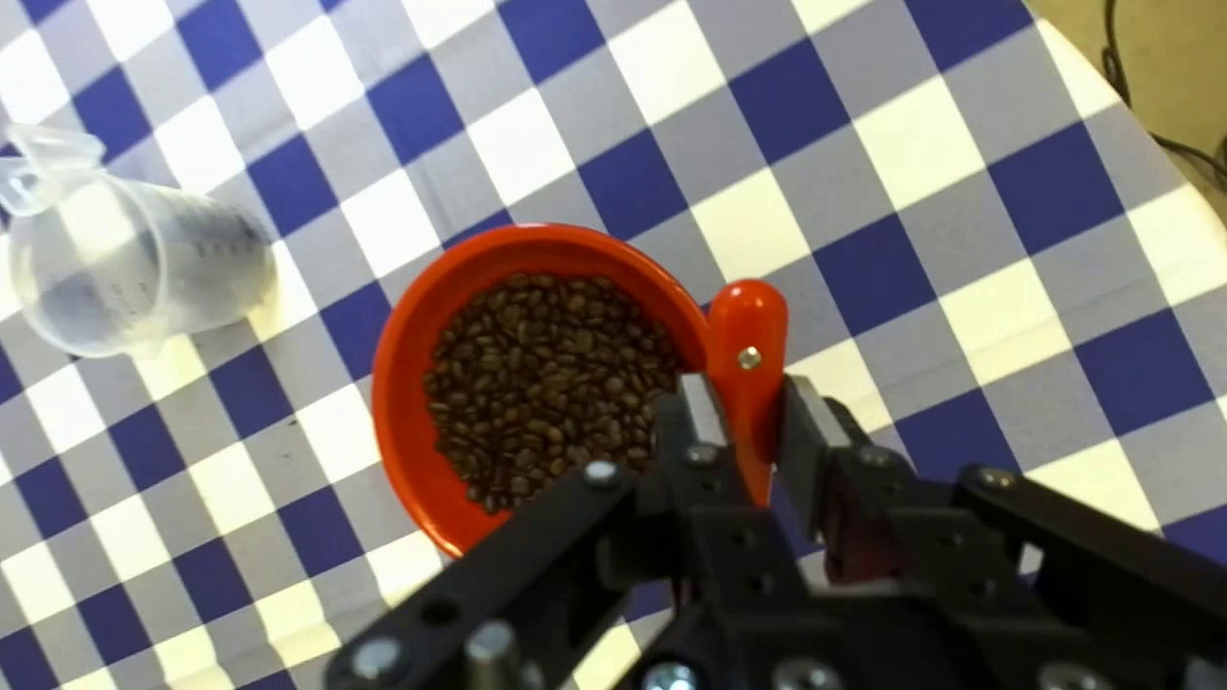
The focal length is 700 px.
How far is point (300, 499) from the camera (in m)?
0.404
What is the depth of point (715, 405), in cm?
15.1
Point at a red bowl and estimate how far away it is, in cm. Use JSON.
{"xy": [564, 250], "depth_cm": 31.8}
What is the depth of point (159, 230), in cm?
30.2
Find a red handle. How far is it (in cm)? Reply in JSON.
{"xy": [748, 314], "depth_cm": 15.8}
